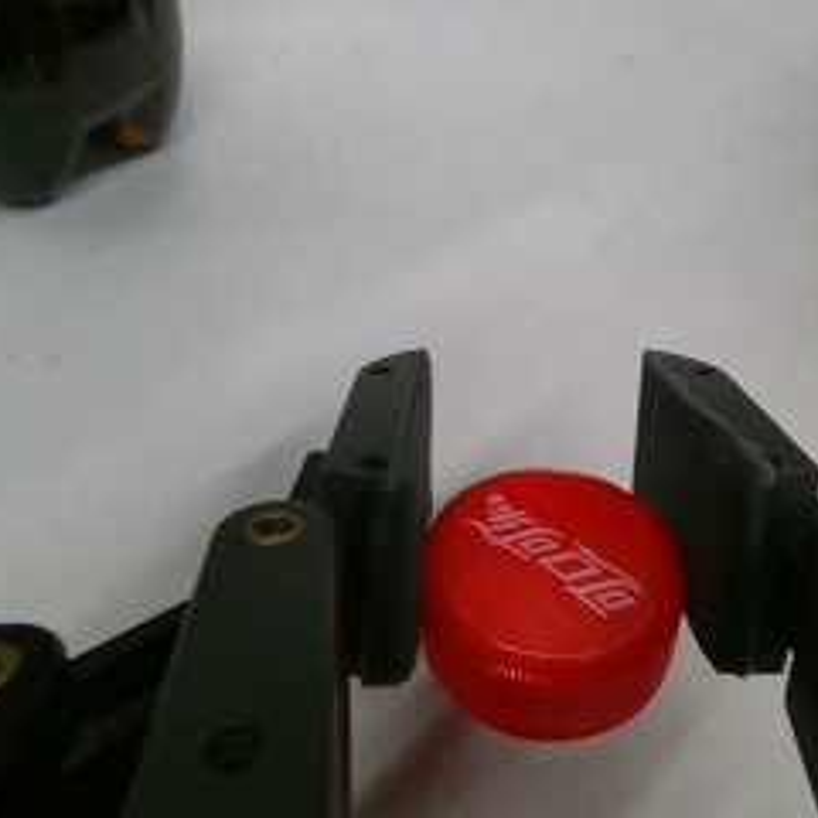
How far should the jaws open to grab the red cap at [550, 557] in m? Around 0.029 m
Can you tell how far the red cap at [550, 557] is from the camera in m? Around 0.085 m
